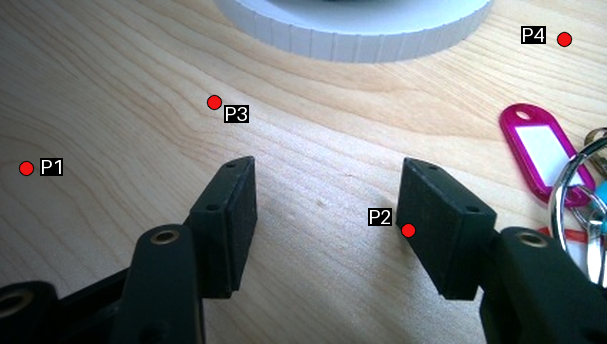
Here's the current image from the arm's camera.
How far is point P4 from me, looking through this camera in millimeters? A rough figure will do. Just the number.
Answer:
157
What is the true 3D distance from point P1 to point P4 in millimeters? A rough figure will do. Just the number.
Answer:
250
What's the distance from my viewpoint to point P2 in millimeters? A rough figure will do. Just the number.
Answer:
96
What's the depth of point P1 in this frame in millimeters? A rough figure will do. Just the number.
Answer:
118
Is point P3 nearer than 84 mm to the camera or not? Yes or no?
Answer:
No
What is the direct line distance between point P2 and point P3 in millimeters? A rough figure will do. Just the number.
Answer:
94
